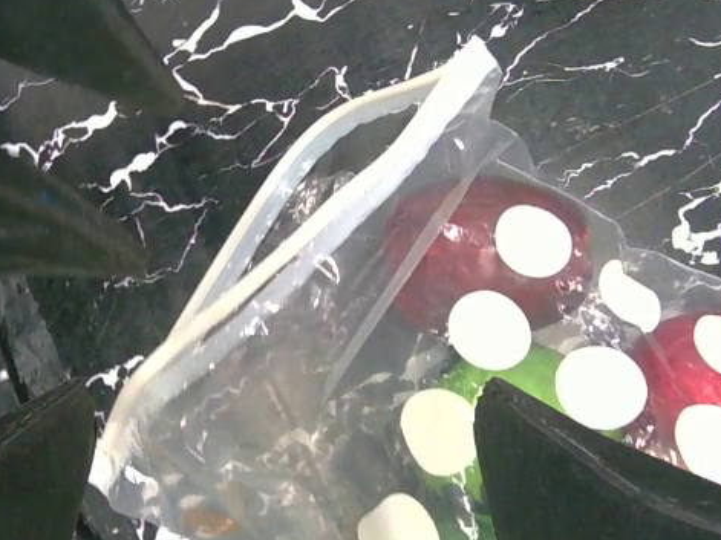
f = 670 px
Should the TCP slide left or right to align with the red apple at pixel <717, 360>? right
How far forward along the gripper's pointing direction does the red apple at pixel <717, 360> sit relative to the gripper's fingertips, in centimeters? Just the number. 5.2
